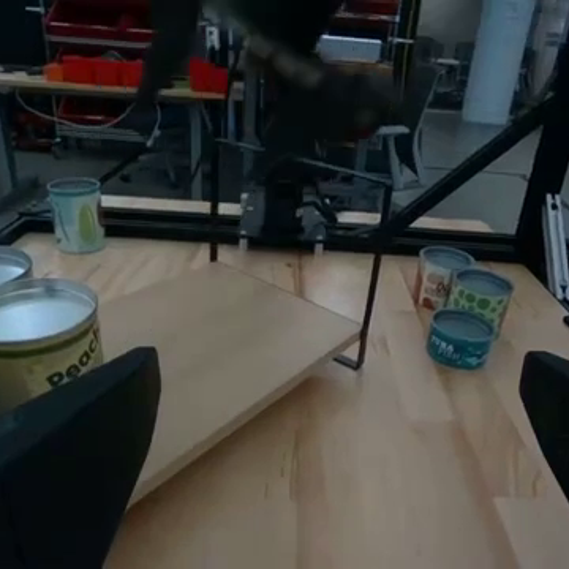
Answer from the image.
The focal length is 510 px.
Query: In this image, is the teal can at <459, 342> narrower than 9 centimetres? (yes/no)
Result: yes
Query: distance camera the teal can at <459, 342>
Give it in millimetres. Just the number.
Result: 505
